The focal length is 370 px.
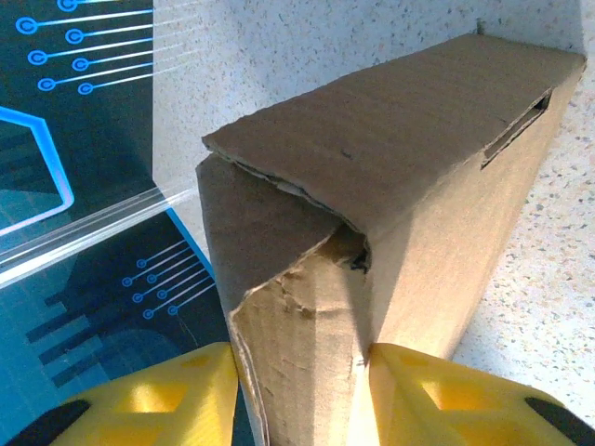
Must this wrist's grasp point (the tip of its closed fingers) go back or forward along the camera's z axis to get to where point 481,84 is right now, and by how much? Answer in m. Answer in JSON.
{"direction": "forward", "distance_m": 0.030}

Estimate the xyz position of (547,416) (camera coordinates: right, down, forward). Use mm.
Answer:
(40, 31, 58)

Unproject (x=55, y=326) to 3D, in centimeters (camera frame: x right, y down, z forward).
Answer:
(-41.2, 16.9, 60.9)

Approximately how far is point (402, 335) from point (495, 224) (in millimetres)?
79

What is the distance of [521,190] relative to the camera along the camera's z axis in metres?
0.17

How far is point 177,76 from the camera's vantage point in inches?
16.94

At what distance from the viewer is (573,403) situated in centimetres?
23.4

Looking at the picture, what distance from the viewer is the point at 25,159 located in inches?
18.45

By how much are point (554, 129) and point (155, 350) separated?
0.67 meters

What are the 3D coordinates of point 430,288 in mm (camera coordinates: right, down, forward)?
(44, 21, 120)

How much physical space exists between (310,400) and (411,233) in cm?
4.6

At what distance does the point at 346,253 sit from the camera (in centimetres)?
7.0

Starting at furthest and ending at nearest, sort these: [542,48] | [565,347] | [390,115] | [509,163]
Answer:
[565,347] → [542,48] → [509,163] → [390,115]

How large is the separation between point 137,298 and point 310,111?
66.6 centimetres

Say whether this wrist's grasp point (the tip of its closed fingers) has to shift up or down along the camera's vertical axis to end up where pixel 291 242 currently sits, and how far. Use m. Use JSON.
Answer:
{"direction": "up", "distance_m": 0.031}

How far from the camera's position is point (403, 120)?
0.10 metres

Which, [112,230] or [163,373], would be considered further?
[112,230]

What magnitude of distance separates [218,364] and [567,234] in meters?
0.20

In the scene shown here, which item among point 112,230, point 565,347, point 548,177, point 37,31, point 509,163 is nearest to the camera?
point 509,163

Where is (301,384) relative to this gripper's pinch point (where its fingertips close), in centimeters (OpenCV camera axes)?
(-0.1, 0.2, -0.8)

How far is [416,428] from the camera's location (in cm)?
5.9

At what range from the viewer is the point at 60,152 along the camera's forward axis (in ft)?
1.63

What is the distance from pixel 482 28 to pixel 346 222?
0.16 m

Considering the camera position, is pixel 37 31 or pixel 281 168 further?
pixel 37 31

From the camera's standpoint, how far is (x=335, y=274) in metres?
0.07

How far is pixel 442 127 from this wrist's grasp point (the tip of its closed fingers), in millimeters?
72
